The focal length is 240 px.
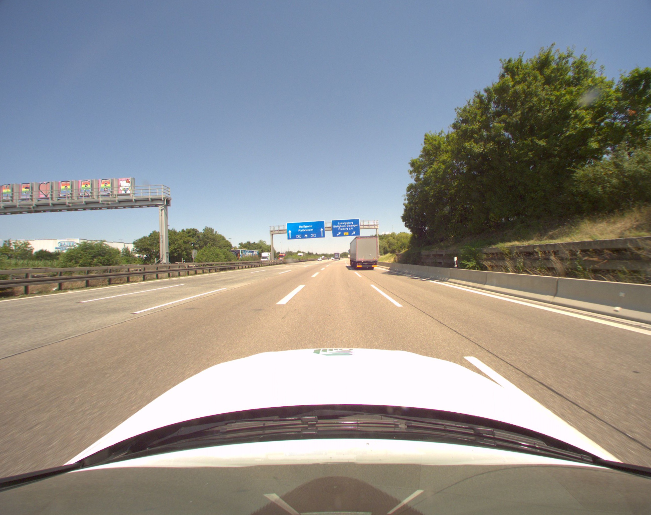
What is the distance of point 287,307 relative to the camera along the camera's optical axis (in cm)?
757

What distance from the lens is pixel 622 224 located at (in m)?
7.80

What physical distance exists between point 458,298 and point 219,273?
82.0 ft

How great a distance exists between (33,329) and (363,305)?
807 centimetres

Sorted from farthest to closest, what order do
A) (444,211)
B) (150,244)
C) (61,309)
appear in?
(150,244)
(444,211)
(61,309)

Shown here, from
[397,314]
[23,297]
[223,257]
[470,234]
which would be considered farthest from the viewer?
[223,257]

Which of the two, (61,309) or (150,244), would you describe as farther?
(150,244)

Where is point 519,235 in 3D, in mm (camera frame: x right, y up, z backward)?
(9360, 982, -12065)

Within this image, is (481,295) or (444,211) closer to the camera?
(481,295)

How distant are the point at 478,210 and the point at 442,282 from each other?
6058 millimetres

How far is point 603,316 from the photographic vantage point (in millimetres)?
5888

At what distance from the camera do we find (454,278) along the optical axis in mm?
14039

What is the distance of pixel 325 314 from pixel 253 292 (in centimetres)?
575

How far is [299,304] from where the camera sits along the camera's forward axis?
8.07 meters

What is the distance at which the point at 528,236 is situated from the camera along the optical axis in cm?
1136

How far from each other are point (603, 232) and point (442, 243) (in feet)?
40.7

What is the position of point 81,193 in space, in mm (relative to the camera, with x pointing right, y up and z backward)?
(-22165, 5504, -21738)

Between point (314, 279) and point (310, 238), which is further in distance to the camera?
point (310, 238)

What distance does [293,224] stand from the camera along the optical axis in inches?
2250

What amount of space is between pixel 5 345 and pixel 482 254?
54.6 ft

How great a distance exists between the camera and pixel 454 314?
638 cm

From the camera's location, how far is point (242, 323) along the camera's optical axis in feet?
19.1

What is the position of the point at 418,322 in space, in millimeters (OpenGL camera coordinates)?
(2082, -1537, -5716)
